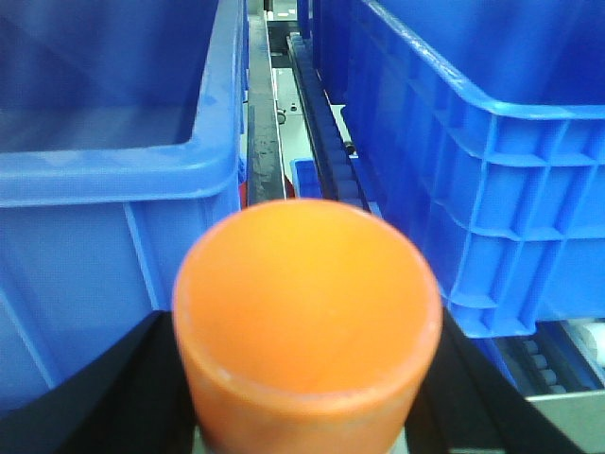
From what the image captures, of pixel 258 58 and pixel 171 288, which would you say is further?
pixel 258 58

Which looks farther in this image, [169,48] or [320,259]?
[169,48]

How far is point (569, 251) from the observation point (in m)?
0.286

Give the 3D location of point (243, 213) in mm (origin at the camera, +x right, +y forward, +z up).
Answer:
(-9, 94, -2)

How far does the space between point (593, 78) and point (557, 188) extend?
0.401 meters

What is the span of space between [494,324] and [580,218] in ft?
0.297

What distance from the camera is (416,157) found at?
1.138 feet

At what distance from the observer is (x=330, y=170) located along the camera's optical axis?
20.43 inches

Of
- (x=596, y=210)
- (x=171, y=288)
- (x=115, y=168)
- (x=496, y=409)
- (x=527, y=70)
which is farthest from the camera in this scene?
(x=527, y=70)

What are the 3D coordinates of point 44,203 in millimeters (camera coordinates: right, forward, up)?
(-95, 184, 1)

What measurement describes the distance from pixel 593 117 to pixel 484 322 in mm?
149

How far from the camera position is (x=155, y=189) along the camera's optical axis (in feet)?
0.607

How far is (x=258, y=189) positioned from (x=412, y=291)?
14.69 inches

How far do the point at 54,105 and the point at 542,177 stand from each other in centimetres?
59.6

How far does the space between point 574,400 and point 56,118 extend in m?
0.623

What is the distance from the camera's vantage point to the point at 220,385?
0.070 meters

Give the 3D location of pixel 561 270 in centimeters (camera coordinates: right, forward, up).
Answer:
(17.2, 29.5, -4.1)

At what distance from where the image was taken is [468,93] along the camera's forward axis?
0.832ft

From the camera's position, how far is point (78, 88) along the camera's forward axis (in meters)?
0.612

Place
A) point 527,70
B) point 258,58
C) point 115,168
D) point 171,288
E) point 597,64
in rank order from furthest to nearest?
1. point 258,58
2. point 527,70
3. point 597,64
4. point 171,288
5. point 115,168

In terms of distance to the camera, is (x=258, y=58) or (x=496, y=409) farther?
(x=258, y=58)

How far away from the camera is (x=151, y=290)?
0.223m

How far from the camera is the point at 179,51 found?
0.583 metres
